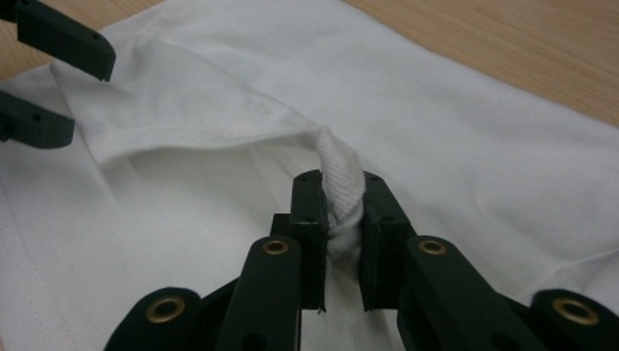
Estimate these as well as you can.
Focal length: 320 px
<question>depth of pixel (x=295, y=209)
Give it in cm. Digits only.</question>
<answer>8.1</answer>
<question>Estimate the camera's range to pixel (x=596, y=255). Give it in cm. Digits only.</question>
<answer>12.8</answer>
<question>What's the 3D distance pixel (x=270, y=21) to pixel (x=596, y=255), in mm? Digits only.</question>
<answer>225</answer>
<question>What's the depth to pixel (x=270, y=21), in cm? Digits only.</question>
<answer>22.6</answer>
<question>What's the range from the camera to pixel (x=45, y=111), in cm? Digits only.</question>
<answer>12.9</answer>
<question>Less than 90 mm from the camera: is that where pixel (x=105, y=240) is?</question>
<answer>No.</answer>
